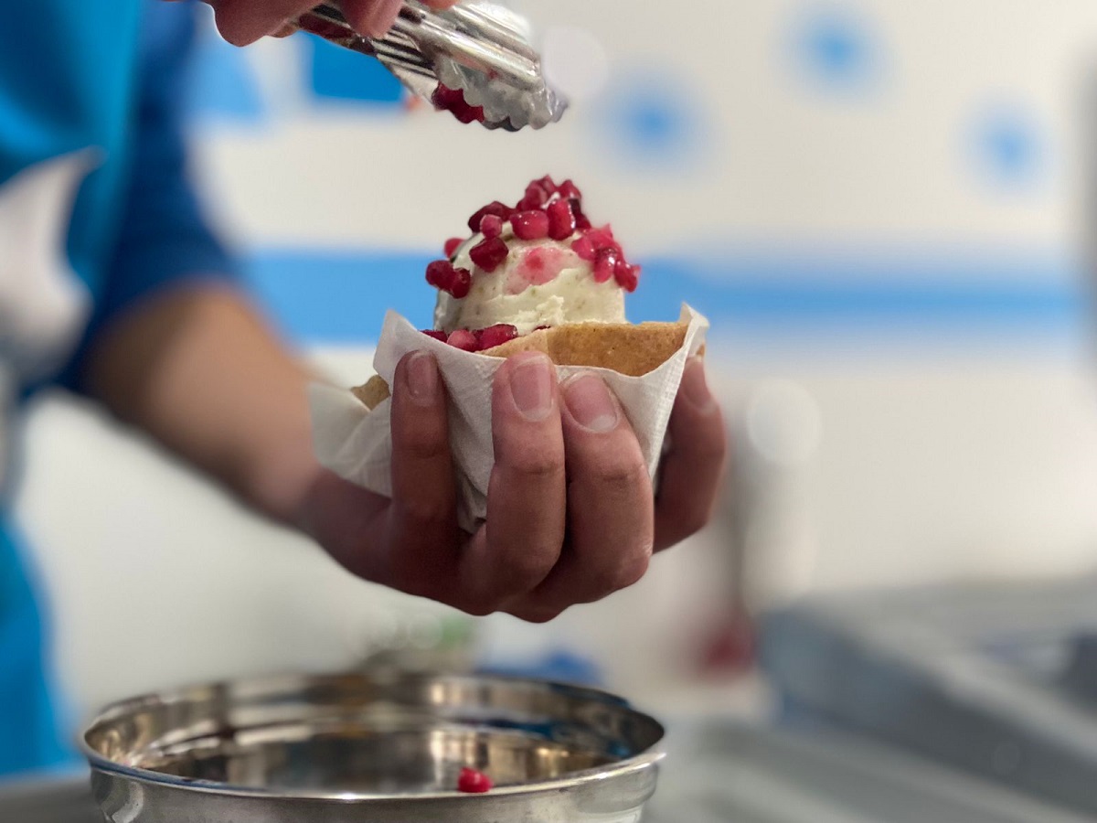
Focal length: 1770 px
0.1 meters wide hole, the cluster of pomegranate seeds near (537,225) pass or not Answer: Yes
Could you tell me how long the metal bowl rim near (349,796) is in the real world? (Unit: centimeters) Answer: About 14 centimeters
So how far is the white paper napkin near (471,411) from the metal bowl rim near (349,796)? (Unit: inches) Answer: About 4 inches
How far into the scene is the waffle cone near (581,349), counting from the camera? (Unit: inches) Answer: About 19 inches
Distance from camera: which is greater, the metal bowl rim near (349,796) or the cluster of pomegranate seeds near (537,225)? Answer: The cluster of pomegranate seeds
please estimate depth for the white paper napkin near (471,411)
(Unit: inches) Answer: About 18 inches
